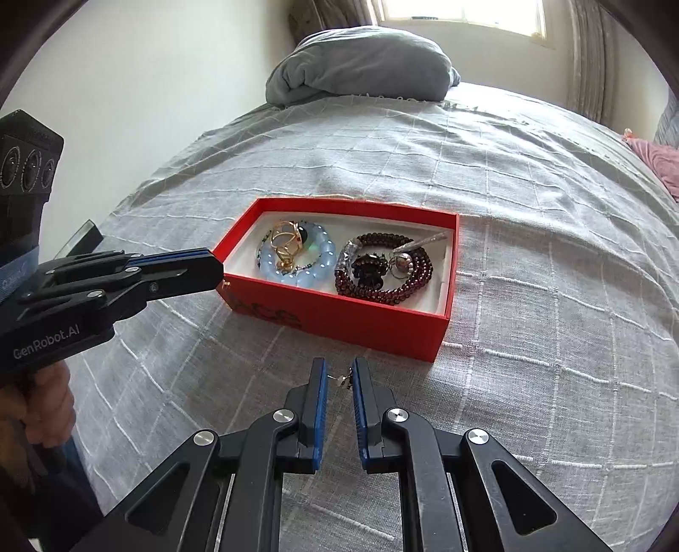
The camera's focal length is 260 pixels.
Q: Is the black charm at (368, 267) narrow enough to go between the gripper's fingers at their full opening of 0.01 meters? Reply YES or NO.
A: NO.
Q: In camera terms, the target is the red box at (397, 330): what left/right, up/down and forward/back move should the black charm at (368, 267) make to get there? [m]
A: 0.014 right, 0.038 down, 0.019 back
